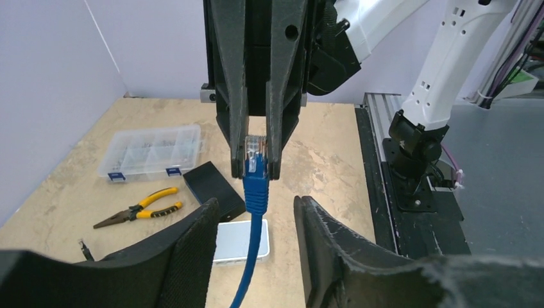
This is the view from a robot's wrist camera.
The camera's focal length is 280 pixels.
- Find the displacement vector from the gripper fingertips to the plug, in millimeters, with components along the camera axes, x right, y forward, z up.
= -3, -9, 25
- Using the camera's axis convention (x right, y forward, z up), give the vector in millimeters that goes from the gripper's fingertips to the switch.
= -71, 314, -118
